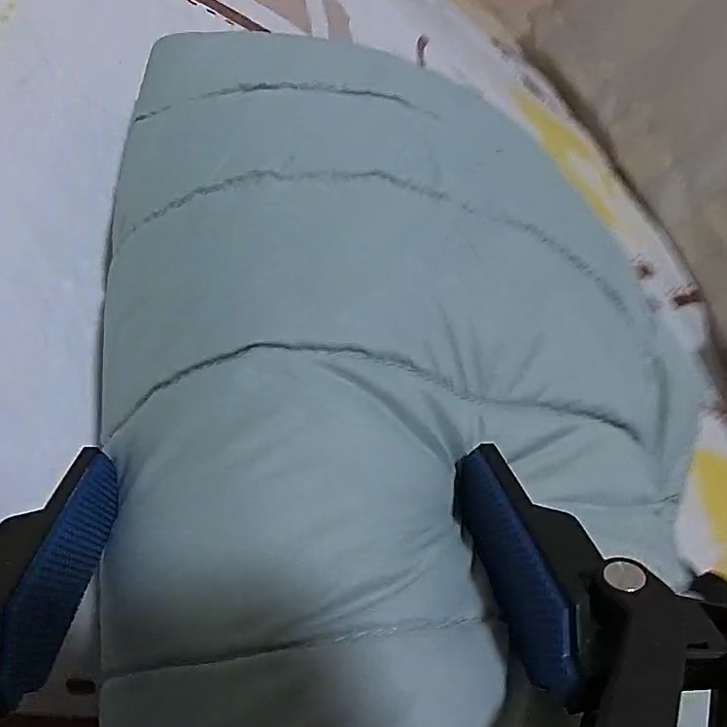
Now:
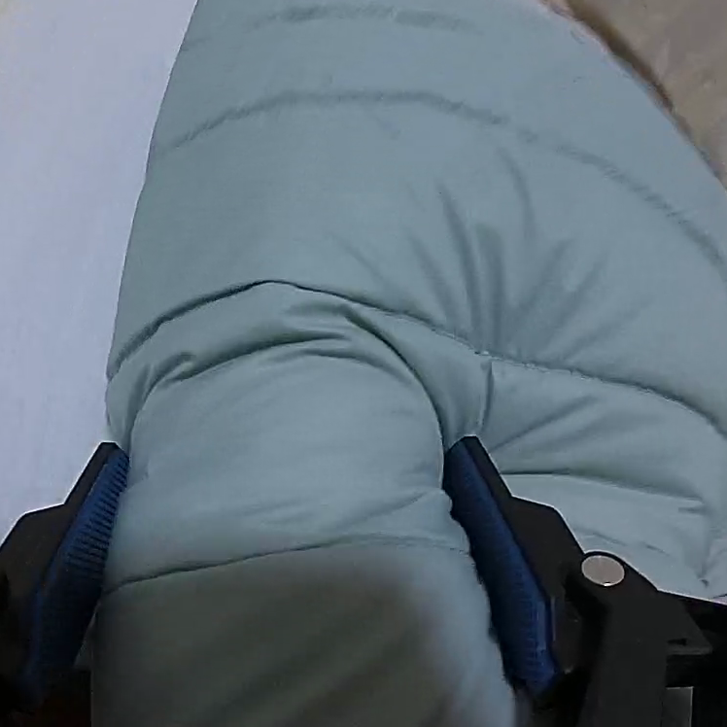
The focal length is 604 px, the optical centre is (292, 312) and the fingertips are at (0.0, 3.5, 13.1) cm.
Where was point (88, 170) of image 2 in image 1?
[53, 245]
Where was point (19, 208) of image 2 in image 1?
out of view
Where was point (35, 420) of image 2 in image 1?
[10, 492]
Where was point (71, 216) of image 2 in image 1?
[38, 292]
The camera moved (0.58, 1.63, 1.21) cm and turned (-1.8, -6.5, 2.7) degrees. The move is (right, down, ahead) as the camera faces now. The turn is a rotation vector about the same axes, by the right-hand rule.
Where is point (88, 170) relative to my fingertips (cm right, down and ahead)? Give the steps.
Same point in image 1: (53, 245)
Lens distortion: too large to triangulate
Depth by eye ≈ 15.7 cm
Right of the camera ≈ -5.6 cm
Down from the camera ≈ -3.9 cm
Offset = (right, down, depth) − fingertips = (-5.6, -3.9, 15.7) − (0.0, 3.5, 13.1) = (-5.6, -7.4, 2.6) cm
Would closing now pinch that exact spot? no
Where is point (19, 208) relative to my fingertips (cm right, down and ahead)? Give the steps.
Same point in image 1: out of view, so can't triangulate
Depth by eye ≈ 13.8 cm
Right of the camera ≈ -6.8 cm
Down from the camera ≈ -2.6 cm
Offset = (right, down, depth) − fingertips = (-6.8, -2.6, 13.8) − (0.0, 3.5, 13.1) = (-6.8, -6.1, 0.7) cm
Would closing now pinch that exact spot? no
